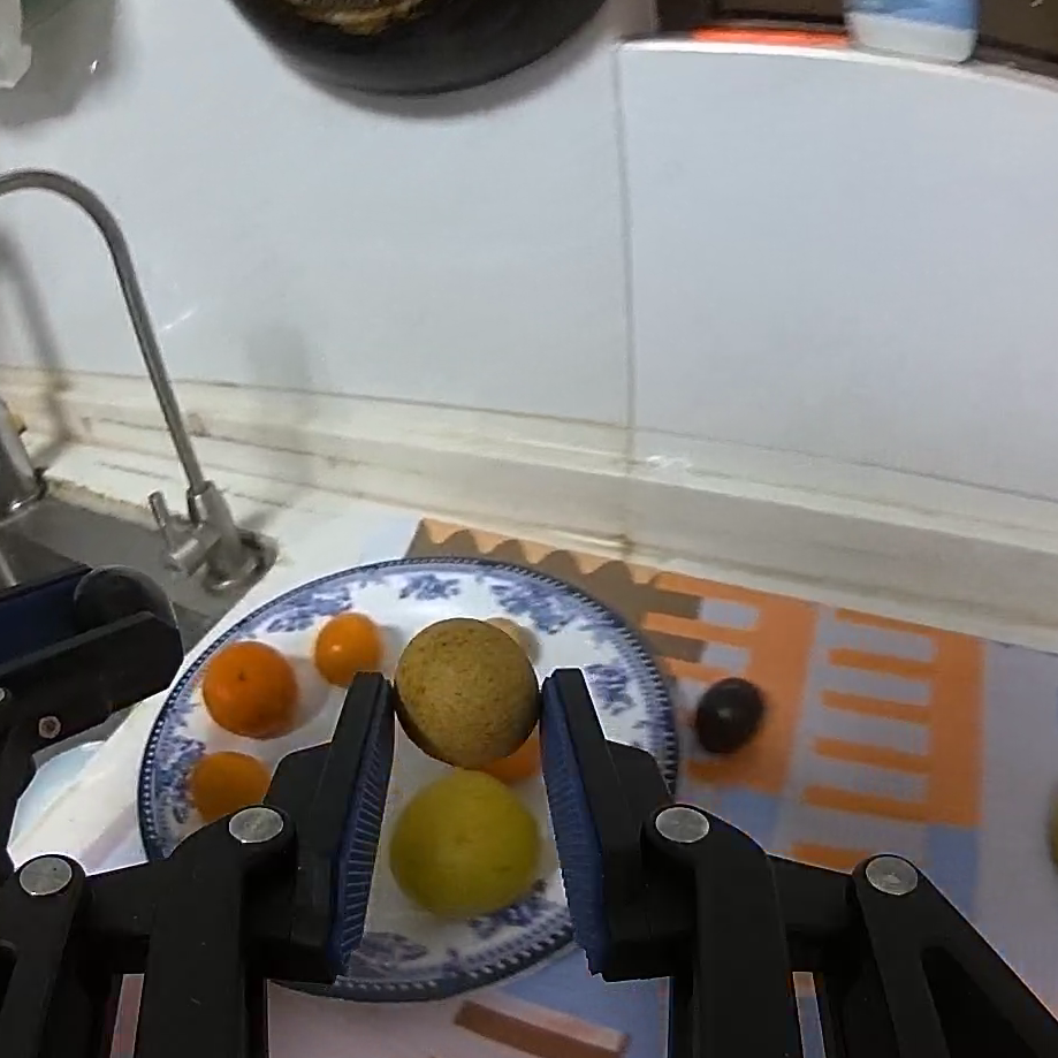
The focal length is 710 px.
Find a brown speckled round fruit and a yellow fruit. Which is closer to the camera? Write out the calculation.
Brown speckled round fruit: pixel (467, 690), depth ≈ 11.4 cm
Yellow fruit: pixel (467, 843), depth ≈ 19.4 cm
Depths: 11.4 < 19.4
Answer: brown speckled round fruit
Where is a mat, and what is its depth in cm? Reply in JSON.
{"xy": [859, 710], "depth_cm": 25.4}
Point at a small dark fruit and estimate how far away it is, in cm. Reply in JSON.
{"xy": [729, 713], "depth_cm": 24.7}
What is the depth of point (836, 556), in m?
0.313
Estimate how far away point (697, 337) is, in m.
0.303
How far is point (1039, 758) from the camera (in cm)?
21.0
